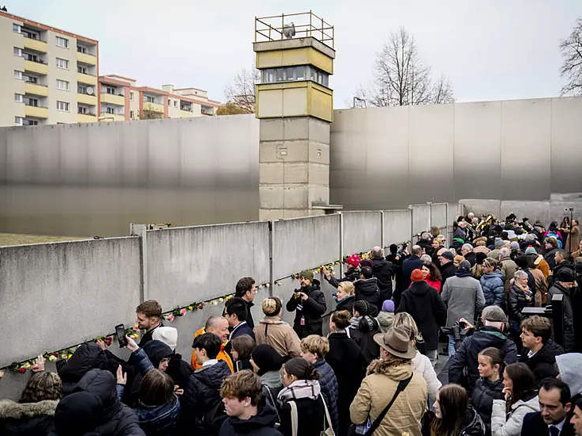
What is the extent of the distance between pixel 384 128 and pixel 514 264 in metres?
18.9

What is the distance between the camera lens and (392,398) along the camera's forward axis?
173 inches

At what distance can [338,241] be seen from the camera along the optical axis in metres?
13.1

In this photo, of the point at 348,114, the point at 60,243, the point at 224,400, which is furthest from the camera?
the point at 348,114

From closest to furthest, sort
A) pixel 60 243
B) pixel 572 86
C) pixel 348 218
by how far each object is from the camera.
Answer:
pixel 60 243
pixel 348 218
pixel 572 86

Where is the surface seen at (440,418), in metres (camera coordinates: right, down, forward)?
(1.08, 1.45, 4.13)

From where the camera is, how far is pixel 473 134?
26.4 meters

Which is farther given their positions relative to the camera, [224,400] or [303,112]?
[303,112]

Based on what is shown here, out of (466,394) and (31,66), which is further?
(31,66)

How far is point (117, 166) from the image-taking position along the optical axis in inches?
1257

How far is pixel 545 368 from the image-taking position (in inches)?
208

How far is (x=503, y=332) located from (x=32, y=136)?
33.8m

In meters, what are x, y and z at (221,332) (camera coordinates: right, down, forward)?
(-0.67, 1.11, 5.54)

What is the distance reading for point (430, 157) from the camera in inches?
1070

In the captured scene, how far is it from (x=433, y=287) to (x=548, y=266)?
2.97m

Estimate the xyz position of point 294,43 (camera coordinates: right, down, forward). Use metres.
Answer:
(0.17, -7.25, 23.70)

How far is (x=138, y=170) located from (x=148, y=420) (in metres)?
28.4

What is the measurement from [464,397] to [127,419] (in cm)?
236

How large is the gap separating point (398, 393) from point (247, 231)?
5.22 m

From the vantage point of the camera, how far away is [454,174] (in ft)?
88.3

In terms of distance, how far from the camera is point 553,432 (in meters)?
3.91

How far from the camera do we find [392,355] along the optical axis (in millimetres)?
4566

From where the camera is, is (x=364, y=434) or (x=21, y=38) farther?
(x=21, y=38)
